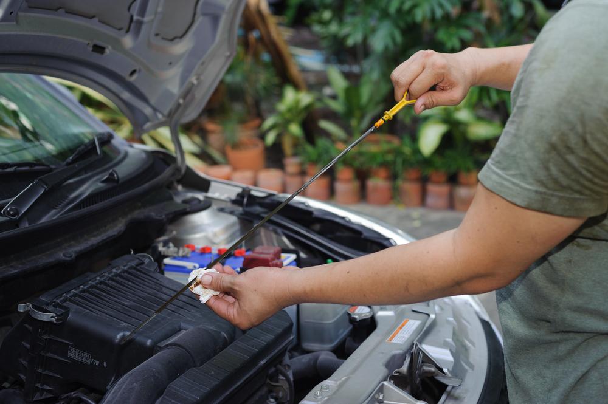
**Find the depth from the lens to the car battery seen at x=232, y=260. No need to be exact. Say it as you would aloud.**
One hundred fifty-nine centimetres.

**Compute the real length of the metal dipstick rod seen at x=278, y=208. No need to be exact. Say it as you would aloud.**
Fifty-four centimetres.

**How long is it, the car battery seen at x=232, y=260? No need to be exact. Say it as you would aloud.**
Twenty-three centimetres.

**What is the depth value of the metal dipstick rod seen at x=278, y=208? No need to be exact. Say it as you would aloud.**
One hundred twenty-five centimetres.

